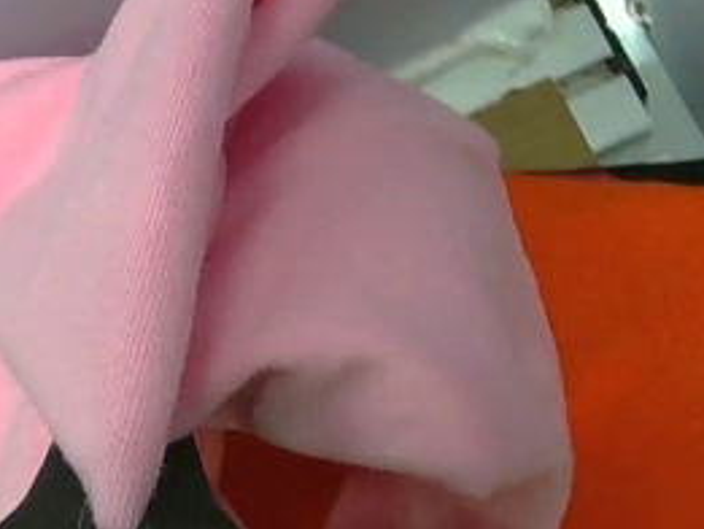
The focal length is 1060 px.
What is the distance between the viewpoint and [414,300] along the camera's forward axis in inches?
5.89

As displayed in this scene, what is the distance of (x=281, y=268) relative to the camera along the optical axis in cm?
14.2

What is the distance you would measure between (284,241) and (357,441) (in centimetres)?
2.9

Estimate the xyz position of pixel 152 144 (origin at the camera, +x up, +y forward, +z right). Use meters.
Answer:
(0.014, 0.123, -0.023)

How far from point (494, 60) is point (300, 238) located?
0.766 feet

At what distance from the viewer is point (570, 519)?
0.223 metres

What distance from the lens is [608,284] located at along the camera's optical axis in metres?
0.239

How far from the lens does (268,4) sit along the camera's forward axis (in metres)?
0.141

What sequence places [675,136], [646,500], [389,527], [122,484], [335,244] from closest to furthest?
[122,484], [335,244], [389,527], [646,500], [675,136]

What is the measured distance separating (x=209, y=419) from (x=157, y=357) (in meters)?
0.024

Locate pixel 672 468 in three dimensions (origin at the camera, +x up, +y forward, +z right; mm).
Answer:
(-41, 223, 63)

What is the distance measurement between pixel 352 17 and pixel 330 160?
18.4 centimetres

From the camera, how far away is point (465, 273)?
0.518 ft

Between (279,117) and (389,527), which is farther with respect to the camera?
(389,527)

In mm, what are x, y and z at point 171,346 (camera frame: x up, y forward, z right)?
(-9, 116, -20)

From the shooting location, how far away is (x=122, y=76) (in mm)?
131

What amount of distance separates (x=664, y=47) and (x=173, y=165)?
0.268 m

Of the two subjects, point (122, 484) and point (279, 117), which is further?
point (279, 117)

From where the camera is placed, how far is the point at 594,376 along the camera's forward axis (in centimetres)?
23.0

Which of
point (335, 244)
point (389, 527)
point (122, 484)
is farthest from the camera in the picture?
point (389, 527)

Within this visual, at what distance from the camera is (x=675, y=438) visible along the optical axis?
0.737 ft

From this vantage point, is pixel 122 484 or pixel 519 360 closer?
pixel 122 484
